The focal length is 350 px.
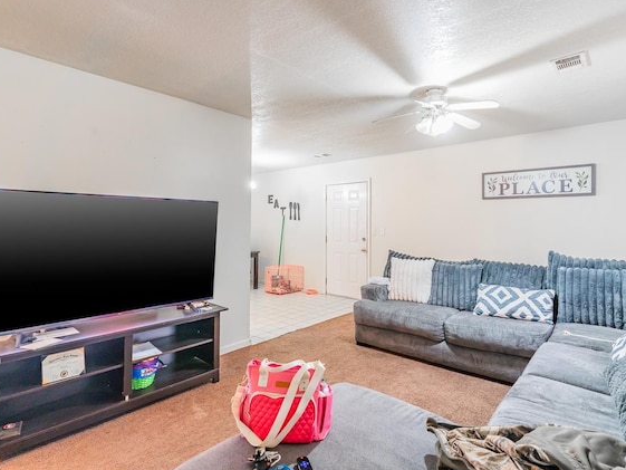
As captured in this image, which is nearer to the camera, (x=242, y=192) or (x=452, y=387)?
(x=452, y=387)

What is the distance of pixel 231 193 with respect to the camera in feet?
11.2

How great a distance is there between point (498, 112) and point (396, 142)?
142 cm

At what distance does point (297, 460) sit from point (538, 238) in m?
3.84

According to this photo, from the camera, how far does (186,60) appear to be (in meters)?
2.28

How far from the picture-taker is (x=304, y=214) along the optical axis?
21.3ft

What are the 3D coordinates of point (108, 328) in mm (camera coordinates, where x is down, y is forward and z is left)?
(612, 2301, 1331)

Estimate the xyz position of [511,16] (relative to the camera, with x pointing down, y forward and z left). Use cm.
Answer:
(-111, 173, -101)

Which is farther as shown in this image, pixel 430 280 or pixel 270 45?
pixel 430 280

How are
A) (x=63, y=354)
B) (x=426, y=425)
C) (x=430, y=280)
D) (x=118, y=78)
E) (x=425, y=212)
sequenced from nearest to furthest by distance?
1. (x=426, y=425)
2. (x=63, y=354)
3. (x=118, y=78)
4. (x=430, y=280)
5. (x=425, y=212)

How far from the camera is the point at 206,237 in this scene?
2.79m

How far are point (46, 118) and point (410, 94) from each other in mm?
2634

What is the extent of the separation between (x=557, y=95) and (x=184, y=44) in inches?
112

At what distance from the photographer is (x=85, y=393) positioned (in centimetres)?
238

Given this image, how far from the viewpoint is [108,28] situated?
1924mm

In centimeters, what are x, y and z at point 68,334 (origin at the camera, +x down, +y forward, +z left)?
(61, 216, 149)

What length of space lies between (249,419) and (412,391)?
170 cm

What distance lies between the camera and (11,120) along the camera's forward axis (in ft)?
7.26

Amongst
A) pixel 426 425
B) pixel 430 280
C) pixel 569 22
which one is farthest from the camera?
pixel 430 280

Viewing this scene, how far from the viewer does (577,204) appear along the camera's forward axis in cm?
365

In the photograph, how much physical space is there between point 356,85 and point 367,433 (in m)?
2.32

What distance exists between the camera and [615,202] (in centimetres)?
343

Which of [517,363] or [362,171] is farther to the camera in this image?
[362,171]
